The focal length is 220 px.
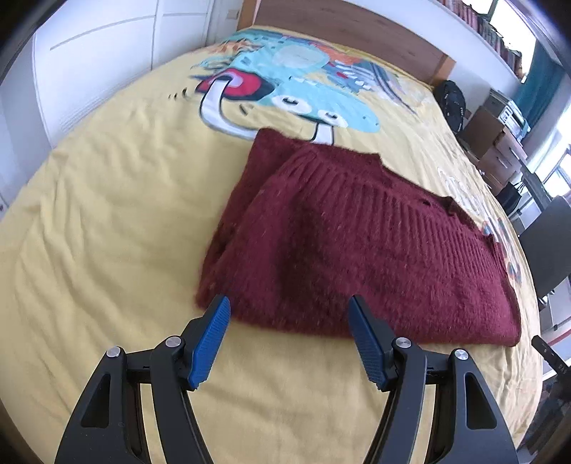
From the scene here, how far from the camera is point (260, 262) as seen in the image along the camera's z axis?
0.568ft

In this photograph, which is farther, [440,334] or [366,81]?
[366,81]

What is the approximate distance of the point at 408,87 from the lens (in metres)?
0.916

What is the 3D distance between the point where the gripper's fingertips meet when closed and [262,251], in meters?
0.054

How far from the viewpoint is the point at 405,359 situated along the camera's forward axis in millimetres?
61

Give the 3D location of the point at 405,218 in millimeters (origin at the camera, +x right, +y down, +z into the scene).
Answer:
(138, -24, 229)

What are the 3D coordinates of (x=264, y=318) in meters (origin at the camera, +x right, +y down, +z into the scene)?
(-0.016, 0.058, 0.153)

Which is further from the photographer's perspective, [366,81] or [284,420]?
[366,81]

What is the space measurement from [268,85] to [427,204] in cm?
43.8

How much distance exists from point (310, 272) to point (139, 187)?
20.9 cm

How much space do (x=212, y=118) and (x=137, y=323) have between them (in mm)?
313

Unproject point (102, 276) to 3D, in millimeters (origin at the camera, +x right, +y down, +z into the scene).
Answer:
(-170, 34, 145)

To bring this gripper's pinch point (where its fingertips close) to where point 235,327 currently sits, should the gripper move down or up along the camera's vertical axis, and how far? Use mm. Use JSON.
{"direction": "down", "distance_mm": 36}

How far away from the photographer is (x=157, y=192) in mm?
205

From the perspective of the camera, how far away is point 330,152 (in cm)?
29.0

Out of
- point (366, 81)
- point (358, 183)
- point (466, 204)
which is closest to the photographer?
point (358, 183)

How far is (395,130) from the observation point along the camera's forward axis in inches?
18.92

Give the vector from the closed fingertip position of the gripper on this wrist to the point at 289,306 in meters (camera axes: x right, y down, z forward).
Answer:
(0.002, 0.016, 0.031)

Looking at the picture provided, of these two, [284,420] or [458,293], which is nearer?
[284,420]

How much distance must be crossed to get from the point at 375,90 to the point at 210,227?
988mm

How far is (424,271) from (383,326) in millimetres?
158

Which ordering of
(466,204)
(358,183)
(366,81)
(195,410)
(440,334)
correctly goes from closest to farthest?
1. (195,410)
2. (440,334)
3. (358,183)
4. (466,204)
5. (366,81)

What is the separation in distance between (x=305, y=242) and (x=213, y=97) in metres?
0.357

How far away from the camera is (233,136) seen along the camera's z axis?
28.7 centimetres

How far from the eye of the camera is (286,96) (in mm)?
414

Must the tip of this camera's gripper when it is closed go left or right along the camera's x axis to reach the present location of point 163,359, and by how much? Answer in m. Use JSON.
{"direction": "left", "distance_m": 0.043}

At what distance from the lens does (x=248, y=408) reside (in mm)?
131
